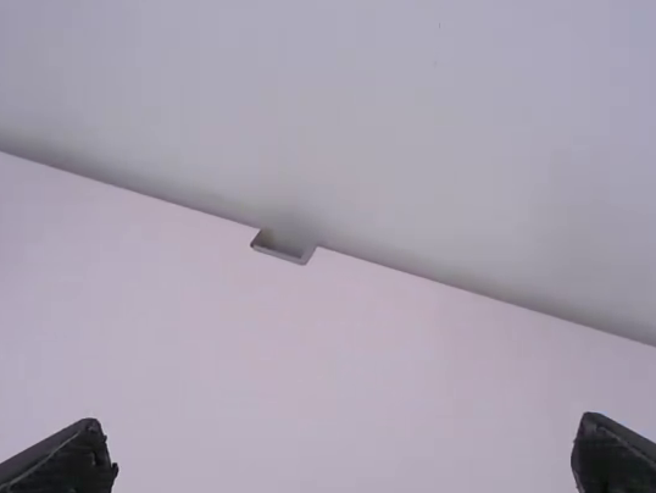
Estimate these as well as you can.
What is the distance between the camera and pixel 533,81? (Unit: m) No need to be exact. It's about 0.36 metres away.
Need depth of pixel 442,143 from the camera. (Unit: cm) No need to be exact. Roughly 41 centimetres from the viewpoint.
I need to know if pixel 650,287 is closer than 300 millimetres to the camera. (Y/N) N
